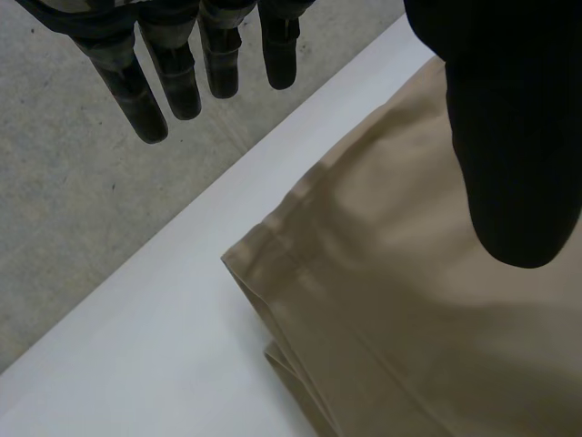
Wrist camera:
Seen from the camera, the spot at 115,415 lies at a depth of eleven inches.
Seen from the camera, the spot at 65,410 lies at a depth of thirteen inches.
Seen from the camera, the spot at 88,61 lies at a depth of twenty inches.
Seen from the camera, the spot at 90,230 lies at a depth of twenty-two inches.
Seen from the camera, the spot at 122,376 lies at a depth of twelve inches.
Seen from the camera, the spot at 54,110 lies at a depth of twenty inches.
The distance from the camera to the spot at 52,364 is seventeen inches.
